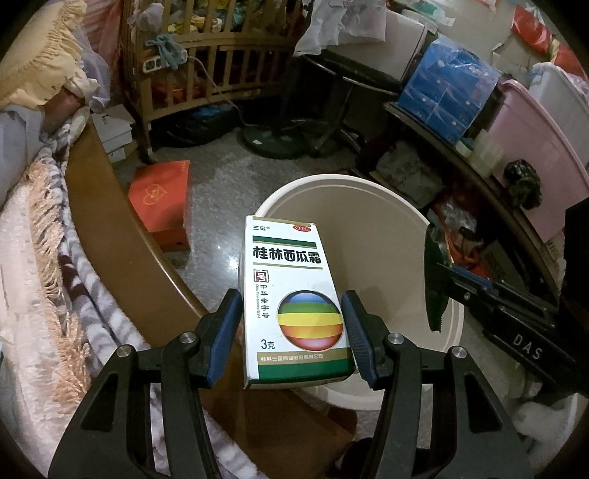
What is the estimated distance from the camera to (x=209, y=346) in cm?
7.3

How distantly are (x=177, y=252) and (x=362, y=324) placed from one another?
26.96 inches

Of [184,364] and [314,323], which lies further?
[314,323]

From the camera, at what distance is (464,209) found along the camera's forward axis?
0.757 meters

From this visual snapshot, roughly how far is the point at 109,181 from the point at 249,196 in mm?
660

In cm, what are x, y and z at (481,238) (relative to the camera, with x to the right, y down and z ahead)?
(77.8, -1.0, 68.7)

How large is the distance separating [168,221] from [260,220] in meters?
0.544

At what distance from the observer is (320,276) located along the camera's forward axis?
0.407 feet

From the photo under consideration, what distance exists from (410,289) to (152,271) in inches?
13.05

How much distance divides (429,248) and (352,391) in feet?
0.416

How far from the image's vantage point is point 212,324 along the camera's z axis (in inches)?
3.34

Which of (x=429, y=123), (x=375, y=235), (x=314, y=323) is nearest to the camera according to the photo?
(x=314, y=323)

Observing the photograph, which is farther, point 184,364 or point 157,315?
point 157,315

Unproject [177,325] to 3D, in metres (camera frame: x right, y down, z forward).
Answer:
(-0.082, 0.061, 0.140)

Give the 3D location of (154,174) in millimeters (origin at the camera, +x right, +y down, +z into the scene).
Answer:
(-467, -227, 649)

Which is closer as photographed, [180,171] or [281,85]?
[180,171]

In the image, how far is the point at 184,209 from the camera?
61.2cm

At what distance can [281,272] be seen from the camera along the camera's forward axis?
0.119m

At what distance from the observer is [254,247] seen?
127 millimetres

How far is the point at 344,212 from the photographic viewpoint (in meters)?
0.314

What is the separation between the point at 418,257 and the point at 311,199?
0.573ft

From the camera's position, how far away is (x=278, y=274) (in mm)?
118

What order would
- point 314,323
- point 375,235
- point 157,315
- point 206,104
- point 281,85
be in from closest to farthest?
point 314,323
point 157,315
point 375,235
point 206,104
point 281,85
